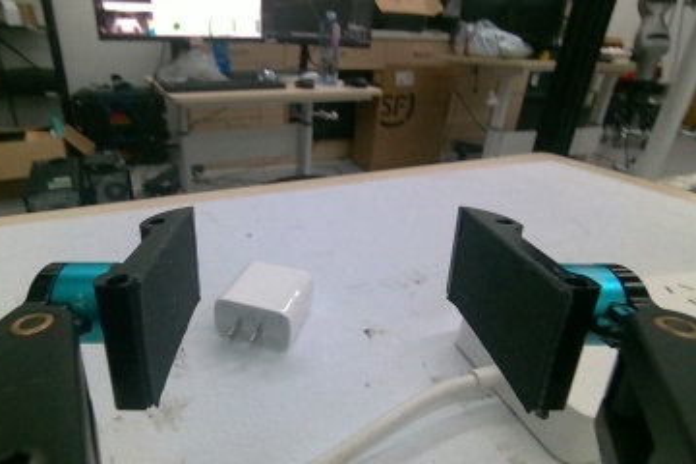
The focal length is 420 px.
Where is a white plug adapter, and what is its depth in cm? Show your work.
Pixel: (261, 308)
Opposite edges: (221, 296), (306, 313)
Size in pixels = sqrt((306 - 221)**2 + (313 - 296)**2) = 87 px
Real size ~ 5.2 cm
Depth = focal length * real size / size in pixels = 420 * 5.2 / 87 = 25.1 cm
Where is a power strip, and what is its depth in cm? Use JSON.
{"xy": [565, 430], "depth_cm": 18.0}
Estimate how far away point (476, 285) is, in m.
0.103
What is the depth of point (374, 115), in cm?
261.3
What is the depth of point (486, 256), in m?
0.098
